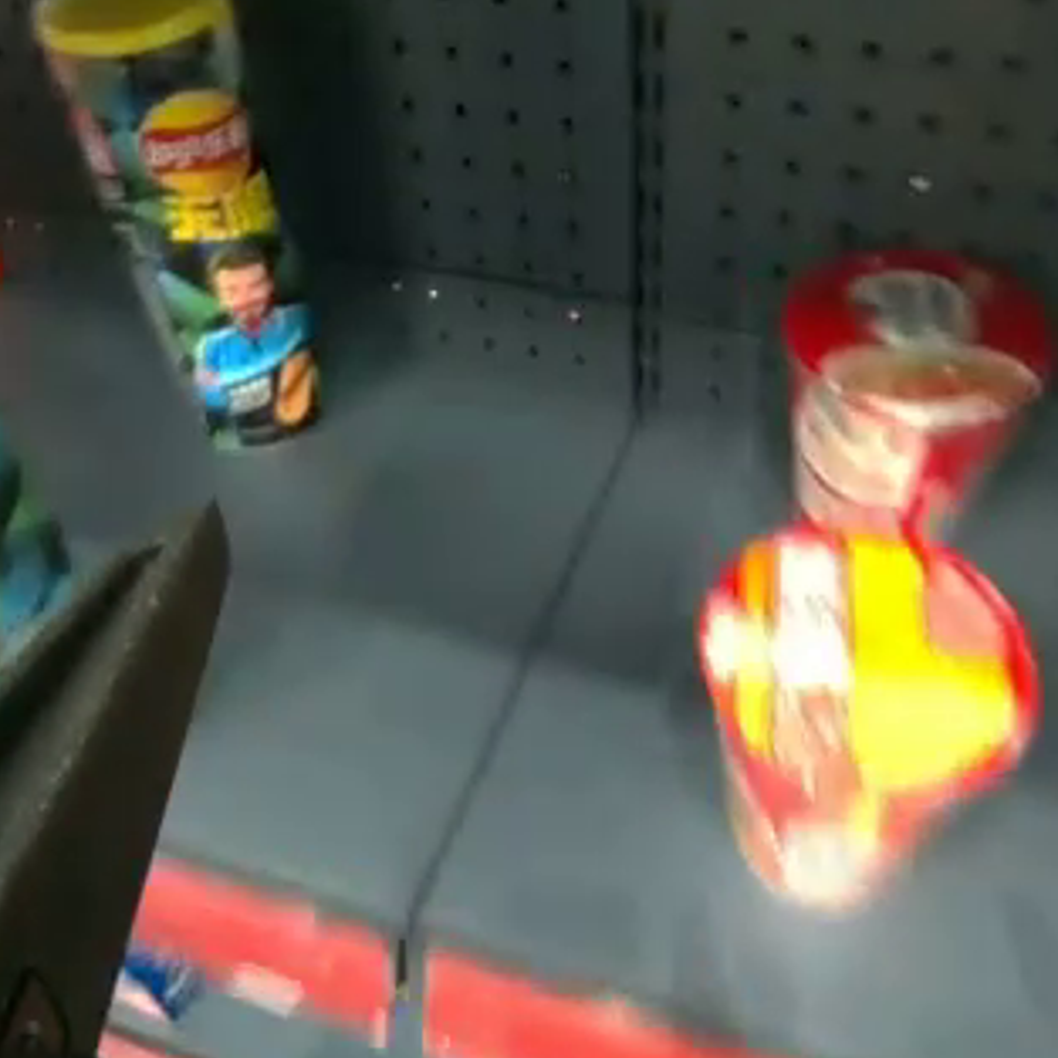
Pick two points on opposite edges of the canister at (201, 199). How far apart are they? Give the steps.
Real size ≈ 6.6 cm
Edge pixels: (112, 222), (269, 182)
Size in pixels = √((269 - 112)² + (222 - 182)²) = 162 px
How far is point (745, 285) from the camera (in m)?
0.499
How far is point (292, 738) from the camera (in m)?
0.433
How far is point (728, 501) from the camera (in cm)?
50.1
